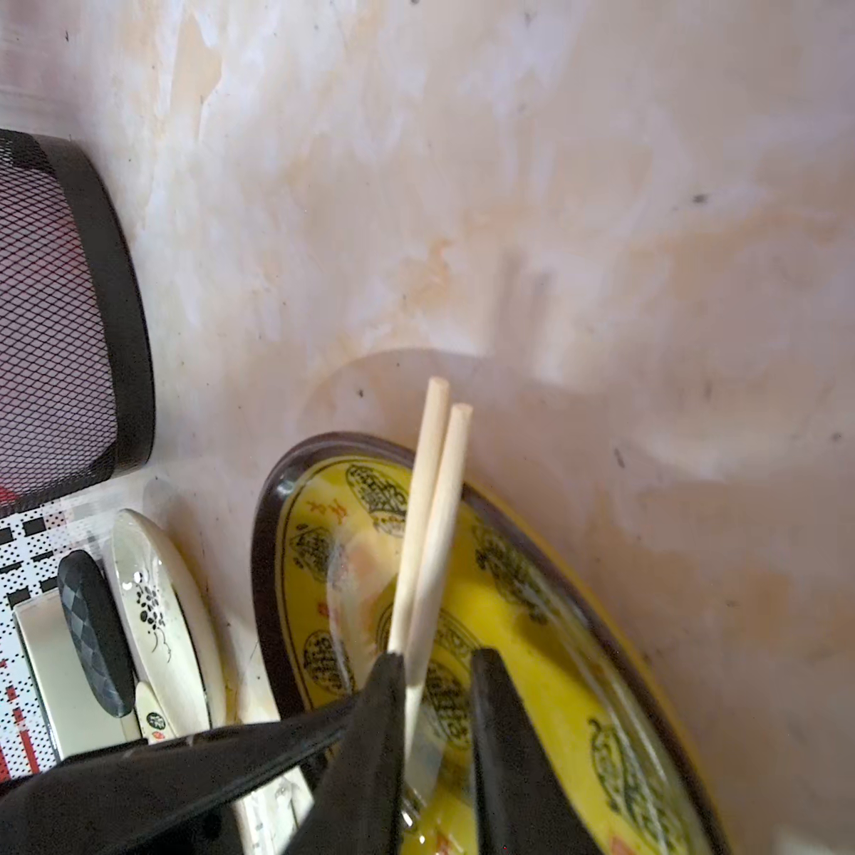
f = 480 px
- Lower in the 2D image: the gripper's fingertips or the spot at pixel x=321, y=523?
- the gripper's fingertips
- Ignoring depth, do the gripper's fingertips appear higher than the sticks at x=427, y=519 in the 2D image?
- no
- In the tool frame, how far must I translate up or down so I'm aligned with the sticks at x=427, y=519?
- up 1.1 in
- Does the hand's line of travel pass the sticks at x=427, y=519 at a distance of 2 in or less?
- yes
